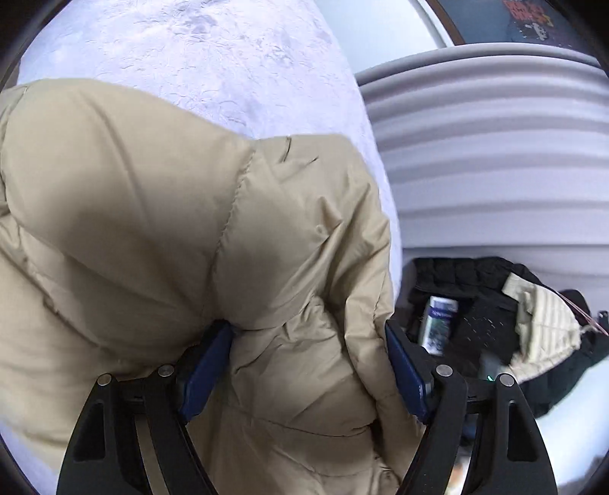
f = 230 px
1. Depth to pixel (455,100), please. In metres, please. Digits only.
0.560
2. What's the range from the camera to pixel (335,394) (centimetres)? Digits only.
9.5
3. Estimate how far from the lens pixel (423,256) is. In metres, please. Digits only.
0.970
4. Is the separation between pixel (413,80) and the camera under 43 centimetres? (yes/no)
no
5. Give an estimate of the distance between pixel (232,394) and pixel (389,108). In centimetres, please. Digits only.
96.2
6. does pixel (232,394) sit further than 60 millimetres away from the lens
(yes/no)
yes
